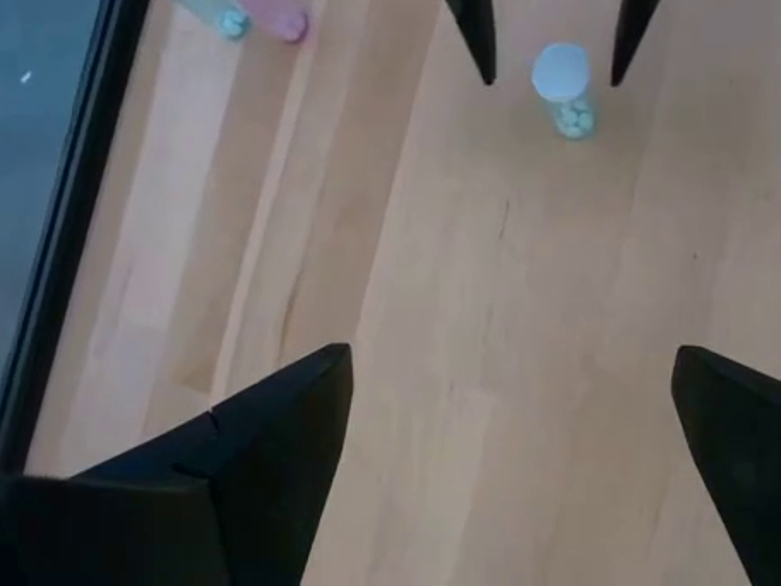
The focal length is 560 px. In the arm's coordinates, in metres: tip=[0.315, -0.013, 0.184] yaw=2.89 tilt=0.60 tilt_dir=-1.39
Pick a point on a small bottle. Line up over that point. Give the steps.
Small bottle: at (560, 71)
Where the gripper would land: (585, 386)
Error right in the picture: about 0.001 m
Error up in the picture: about 0.143 m
Picture right, in the arm's axes = (cos(yaw), sin(yaw)) = (cos(2.89), sin(2.89)) = (-0.969, 0.249)
Picture up, in the arm's axes = (-sin(yaw), cos(yaw)) = (-0.249, -0.969)
Move = error right * picture right + error up * picture up = 0.001 * (-0.969, 0.249) + 0.143 * (-0.249, -0.969) = (-0.037, -0.138) m
Goal = tip + move = (0.315, -0.013) + (-0.037, -0.138) = (0.278, -0.151) m
Distance to move = sqrt((-0.037)^2 + (-0.138)^2) = 0.143 m
Lined up already (within 0.02 m)? 0.143 >= 0.02, so no
